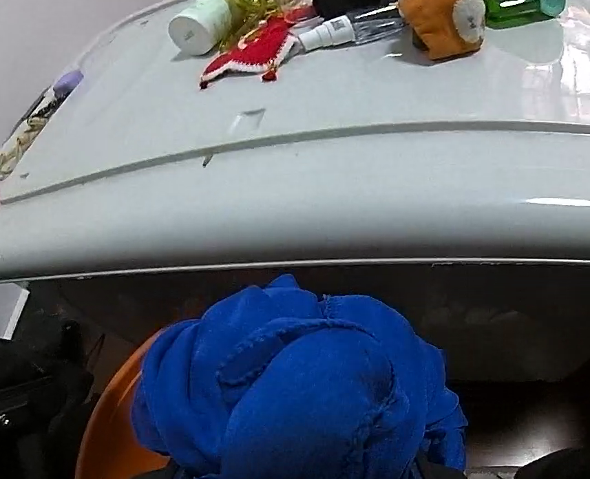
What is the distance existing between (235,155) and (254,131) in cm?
2.1

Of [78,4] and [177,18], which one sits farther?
[78,4]

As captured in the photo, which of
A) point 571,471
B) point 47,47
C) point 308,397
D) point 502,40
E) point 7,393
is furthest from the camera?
point 47,47

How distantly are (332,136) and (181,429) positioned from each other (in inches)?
6.65

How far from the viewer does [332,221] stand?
0.182 m

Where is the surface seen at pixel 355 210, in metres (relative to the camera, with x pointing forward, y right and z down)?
(0.180, 0.026, -0.013)

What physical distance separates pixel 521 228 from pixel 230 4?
315 mm

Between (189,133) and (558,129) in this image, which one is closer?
(558,129)

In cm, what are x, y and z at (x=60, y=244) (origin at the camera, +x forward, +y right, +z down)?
(23.4, -14.4, -0.3)

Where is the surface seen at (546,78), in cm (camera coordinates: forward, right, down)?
(21.0, 14.7, -10.5)

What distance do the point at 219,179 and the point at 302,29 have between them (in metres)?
0.182

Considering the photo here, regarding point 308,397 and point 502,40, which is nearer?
point 308,397

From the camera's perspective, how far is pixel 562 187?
157mm

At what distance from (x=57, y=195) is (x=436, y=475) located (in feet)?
0.977

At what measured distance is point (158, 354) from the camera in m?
0.103

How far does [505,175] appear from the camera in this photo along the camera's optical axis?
16.9 centimetres

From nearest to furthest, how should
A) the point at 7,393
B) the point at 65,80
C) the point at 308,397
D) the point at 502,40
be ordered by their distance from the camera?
the point at 308,397, the point at 7,393, the point at 502,40, the point at 65,80

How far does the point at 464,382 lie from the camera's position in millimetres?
437

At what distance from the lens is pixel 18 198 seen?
0.299 metres

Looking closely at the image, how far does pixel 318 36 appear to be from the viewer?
0.282 meters

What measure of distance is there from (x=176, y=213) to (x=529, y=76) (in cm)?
21.6

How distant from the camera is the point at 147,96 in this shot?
32.5 cm

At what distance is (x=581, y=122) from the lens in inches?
7.00
